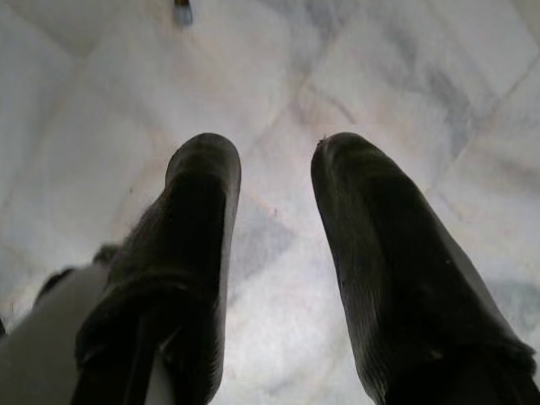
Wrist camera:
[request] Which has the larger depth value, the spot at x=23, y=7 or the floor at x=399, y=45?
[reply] The floor at x=399, y=45.
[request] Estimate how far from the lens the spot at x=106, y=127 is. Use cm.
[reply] 61.4 centimeters.
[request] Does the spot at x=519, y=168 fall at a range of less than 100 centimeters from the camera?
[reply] Yep.
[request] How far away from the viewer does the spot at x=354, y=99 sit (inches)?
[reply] 26.4 inches.
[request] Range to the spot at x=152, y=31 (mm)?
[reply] 614 millimeters.
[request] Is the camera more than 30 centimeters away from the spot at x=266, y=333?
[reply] Yep.
